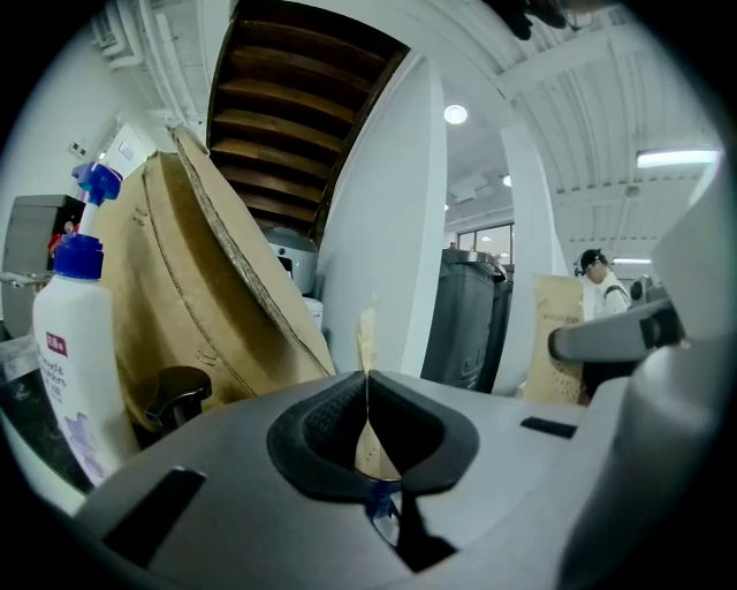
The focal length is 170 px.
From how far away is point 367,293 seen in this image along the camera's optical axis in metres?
0.79

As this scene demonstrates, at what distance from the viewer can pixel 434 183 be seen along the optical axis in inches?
20.93

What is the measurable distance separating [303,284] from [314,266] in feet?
0.60

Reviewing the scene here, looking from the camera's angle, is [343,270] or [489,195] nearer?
[343,270]

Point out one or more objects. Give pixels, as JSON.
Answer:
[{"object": "paper-wrapped toothbrush", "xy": [366, 335]}]

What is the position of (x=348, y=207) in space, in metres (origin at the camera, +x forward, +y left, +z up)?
(1.343, 0.148, 0.680)

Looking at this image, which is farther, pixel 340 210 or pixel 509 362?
pixel 340 210

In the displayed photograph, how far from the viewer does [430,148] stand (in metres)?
0.53

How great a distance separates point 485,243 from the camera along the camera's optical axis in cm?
490.2

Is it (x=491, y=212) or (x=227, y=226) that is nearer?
(x=227, y=226)

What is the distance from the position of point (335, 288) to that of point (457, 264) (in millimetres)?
844

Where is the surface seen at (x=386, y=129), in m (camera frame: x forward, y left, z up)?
(0.940, -0.138, 1.115)

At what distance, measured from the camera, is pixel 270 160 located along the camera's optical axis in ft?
3.90

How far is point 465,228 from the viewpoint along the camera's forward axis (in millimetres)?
5292

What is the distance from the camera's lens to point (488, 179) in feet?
12.48

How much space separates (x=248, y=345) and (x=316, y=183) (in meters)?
1.85

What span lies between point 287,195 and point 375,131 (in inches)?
40.40

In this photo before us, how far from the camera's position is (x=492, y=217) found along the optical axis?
4.57 metres
